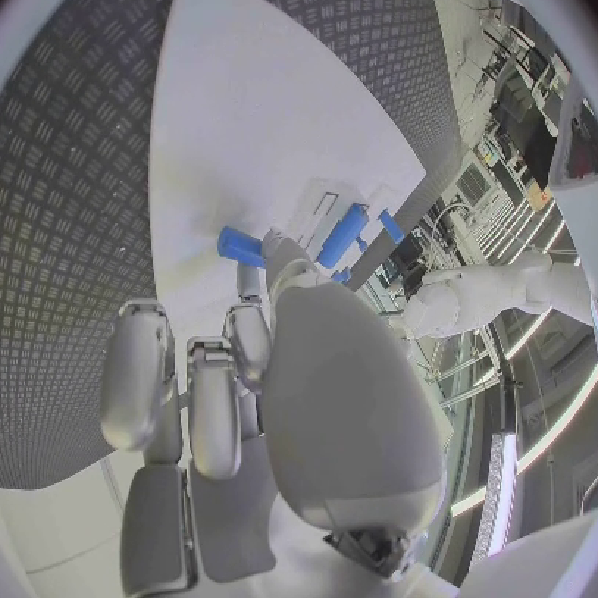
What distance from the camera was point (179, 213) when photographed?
0.091m

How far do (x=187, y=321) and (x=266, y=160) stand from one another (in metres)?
0.131

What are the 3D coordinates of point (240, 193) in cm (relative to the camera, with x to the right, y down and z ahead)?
(-3.4, -5.1, 10.9)

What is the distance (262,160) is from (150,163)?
0.060m

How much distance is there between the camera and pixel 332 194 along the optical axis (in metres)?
0.156

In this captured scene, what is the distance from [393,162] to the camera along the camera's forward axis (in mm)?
194

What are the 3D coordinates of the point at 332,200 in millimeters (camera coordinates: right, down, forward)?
(29, -67, 160)

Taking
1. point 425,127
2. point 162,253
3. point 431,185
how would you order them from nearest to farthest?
point 162,253 → point 425,127 → point 431,185

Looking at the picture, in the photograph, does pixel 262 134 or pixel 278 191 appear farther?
pixel 278 191

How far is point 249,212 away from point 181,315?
9.3 centimetres

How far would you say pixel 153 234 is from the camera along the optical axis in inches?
3.43

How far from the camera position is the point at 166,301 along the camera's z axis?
0.129m

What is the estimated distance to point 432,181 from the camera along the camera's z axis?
1.194 ft

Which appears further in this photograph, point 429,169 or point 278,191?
point 429,169

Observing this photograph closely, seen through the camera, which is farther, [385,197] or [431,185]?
[431,185]

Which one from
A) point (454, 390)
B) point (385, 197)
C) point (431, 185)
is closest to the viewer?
point (385, 197)

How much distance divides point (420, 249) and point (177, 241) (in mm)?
2000

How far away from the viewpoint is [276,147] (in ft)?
0.333

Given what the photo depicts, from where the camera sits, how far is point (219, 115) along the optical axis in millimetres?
70

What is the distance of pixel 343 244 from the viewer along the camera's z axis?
0.197 meters

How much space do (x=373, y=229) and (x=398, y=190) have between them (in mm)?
68

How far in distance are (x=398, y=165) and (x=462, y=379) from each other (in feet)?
9.392

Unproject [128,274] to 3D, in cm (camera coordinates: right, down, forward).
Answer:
(-10.2, -1.4, 9.3)
